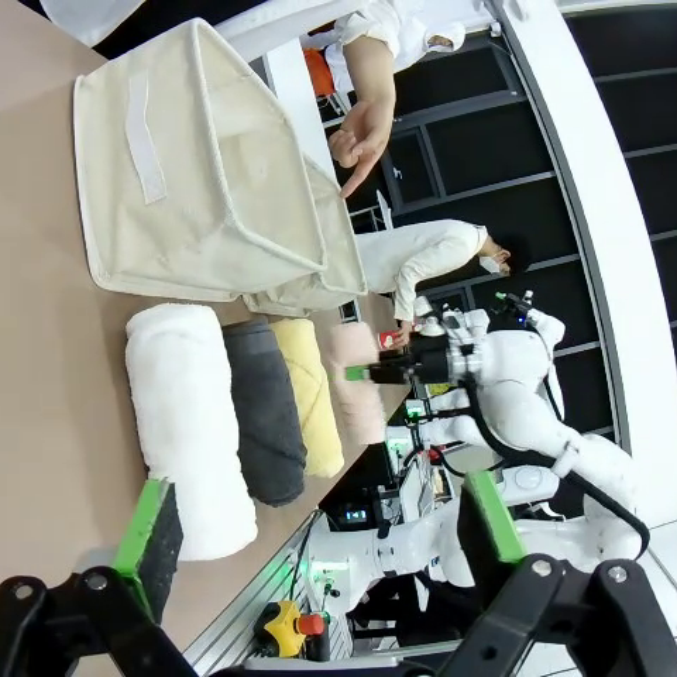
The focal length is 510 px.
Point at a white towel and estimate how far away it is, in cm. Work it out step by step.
Location: (179, 373)
Edge pixels: (167, 305), (212, 559)
Apparent size = sqrt((212 - 167)^2 + (559 - 305)^2) = 258 px
True size ≈ 20.6 cm
Depth = focal length * true size / apparent size = 510 * 20.6 / 258 = 40.7 cm
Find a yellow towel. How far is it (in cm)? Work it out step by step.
Location: (295, 334)
Edge pixels: (291, 320), (329, 475)
Apparent size = sqrt((329 - 291)^2 + (475 - 320)^2) = 160 px
True size ≈ 21.9 cm
Depth = focal length * true size / apparent size = 510 * 21.9 / 160 = 69.8 cm
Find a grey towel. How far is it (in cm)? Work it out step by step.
Location: (271, 447)
Edge pixels: (245, 324), (282, 503)
Apparent size = sqrt((282 - 245)^2 + (503 - 324)^2) = 183 px
True size ≈ 20.1 cm
Depth = focal length * true size / apparent size = 510 * 20.1 / 183 = 56.0 cm
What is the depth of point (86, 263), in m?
0.394
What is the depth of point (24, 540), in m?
0.269
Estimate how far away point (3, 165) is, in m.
0.312
